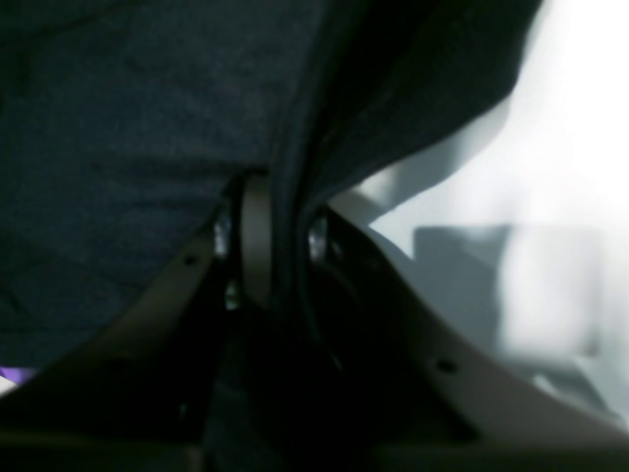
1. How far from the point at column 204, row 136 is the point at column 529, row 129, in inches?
I get 3.6 in.
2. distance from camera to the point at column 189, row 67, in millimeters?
111 mm.
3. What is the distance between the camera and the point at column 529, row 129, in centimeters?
The point at column 529, row 129 sits about 9.2 cm away.
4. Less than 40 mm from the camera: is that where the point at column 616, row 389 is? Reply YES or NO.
NO
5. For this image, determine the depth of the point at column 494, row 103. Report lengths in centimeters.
Maybe 8.9 cm.
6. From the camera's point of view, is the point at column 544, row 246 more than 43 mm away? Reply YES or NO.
YES
